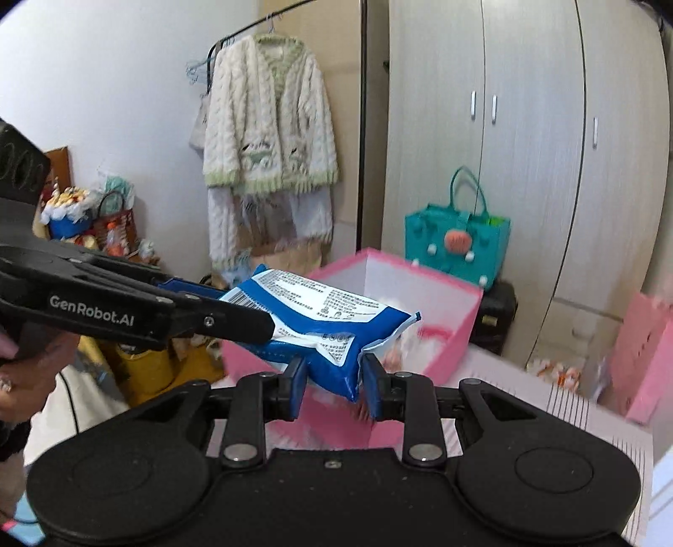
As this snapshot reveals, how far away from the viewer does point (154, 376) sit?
112.9cm

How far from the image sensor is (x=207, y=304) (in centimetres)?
12.9

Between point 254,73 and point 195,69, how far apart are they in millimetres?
467

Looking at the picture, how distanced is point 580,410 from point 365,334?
1.367ft

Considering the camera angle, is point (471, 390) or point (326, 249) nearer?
point (471, 390)

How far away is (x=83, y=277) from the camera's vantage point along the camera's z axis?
85mm

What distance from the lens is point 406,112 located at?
3.211ft

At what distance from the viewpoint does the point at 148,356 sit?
1.080 m

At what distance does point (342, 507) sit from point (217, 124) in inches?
45.61

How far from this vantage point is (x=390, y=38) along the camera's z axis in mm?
871

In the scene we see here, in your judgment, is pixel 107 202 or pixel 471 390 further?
pixel 107 202

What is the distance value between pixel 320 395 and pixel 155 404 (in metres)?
0.179

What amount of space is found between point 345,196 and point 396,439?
1266mm

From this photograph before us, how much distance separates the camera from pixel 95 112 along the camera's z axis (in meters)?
0.956

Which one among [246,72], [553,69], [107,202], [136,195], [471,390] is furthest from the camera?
[136,195]

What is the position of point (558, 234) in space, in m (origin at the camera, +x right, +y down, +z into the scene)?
(0.761, -0.190, 0.841)

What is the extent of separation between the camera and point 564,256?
0.854 metres

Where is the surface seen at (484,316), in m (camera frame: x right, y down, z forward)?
(0.470, 0.077, 0.886)

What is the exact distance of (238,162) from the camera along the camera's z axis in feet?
3.324

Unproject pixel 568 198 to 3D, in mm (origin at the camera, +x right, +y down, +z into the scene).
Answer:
(770, -302, 777)

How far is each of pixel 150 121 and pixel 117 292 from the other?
161.4 centimetres

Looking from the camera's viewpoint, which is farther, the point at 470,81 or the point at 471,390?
the point at 470,81

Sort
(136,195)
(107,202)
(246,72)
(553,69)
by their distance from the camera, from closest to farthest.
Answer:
(553,69), (246,72), (107,202), (136,195)
